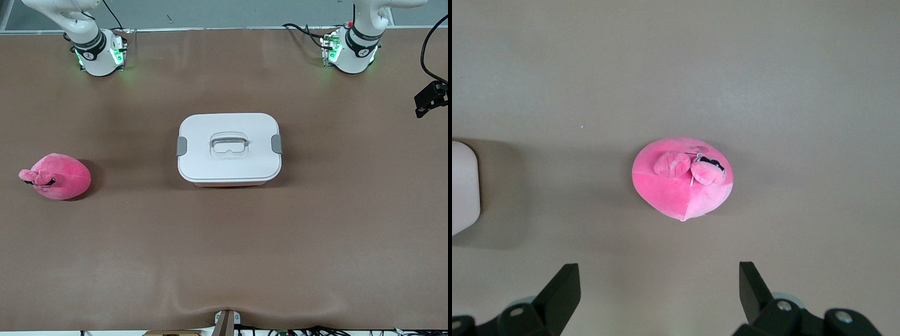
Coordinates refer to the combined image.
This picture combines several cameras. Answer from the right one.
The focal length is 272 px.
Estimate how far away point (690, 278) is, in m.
0.623
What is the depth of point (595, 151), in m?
0.583
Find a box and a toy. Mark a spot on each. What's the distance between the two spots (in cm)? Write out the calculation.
Box: at (462, 186), depth ≈ 54.0 cm
Toy: at (683, 182), depth ≈ 42.5 cm
Offset across the image ≈ 44.2 cm
Depth offset = 54.0 − 42.5 = 11.5 cm
Distance = √(offset across the image² + depth offset²) = √(44.2² + 11.5²) = 45.7 cm
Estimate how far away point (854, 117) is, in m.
0.543
